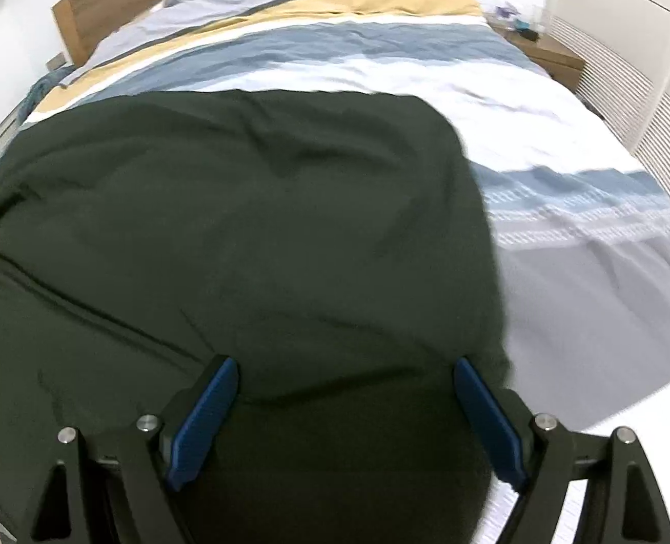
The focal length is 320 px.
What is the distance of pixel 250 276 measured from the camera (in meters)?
0.149

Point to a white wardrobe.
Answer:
(658,54)

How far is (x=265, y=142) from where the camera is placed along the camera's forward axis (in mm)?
190

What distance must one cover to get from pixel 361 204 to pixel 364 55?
45.5 cm

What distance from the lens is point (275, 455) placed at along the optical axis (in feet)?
0.349

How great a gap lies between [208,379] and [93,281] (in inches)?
4.49

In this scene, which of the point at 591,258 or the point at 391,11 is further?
the point at 391,11

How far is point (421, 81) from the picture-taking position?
0.392 m

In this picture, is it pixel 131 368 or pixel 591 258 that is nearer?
pixel 131 368

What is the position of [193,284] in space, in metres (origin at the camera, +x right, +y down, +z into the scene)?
(-0.072, 0.006, 0.149)

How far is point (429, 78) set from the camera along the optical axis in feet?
1.295

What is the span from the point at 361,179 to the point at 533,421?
0.152 meters

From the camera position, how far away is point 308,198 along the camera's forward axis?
6.73 inches

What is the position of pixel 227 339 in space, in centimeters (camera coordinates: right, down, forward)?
(-4.9, 3.1, 13.5)

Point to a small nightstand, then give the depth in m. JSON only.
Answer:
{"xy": [546, 54], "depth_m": 0.755}

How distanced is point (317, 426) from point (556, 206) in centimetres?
28.1

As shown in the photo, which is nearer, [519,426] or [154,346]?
[519,426]

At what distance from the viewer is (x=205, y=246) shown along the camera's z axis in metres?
0.157

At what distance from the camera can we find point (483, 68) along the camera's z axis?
41.8cm
